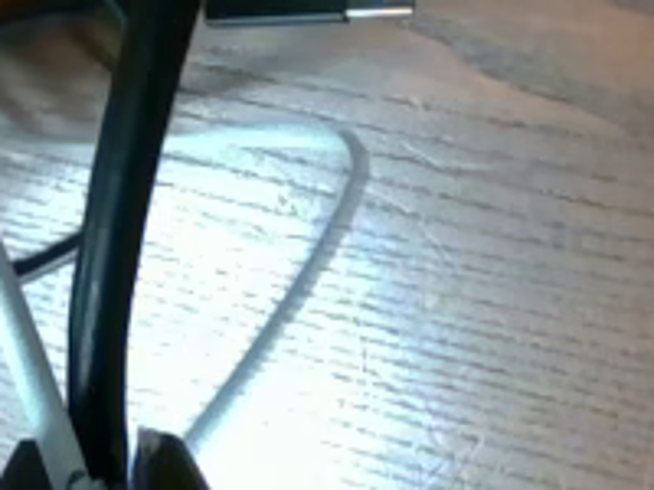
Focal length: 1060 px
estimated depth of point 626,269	22.8 cm.
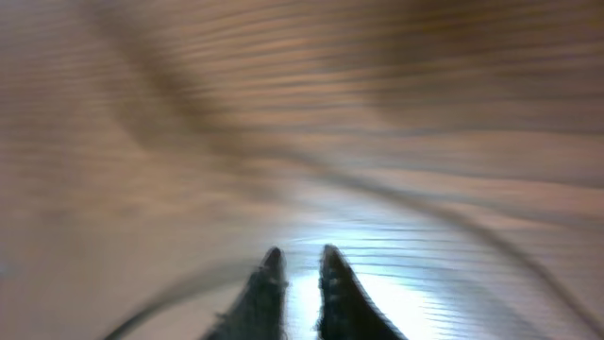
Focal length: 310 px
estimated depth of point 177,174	21.4 cm.
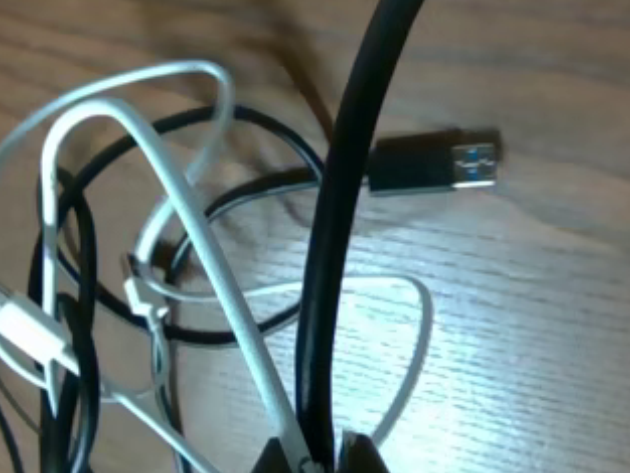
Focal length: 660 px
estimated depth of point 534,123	19.7 cm.
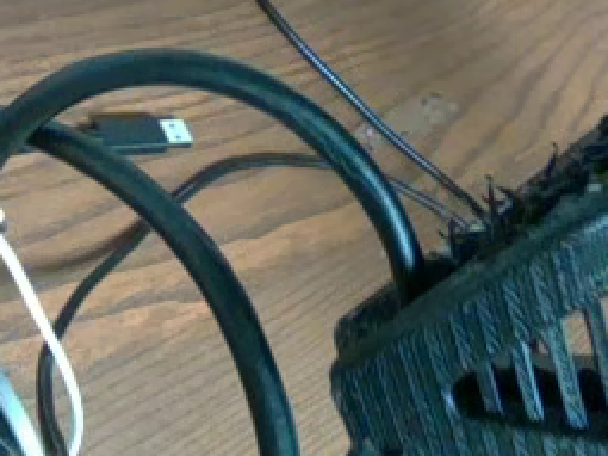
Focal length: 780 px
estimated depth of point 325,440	34.0 cm.
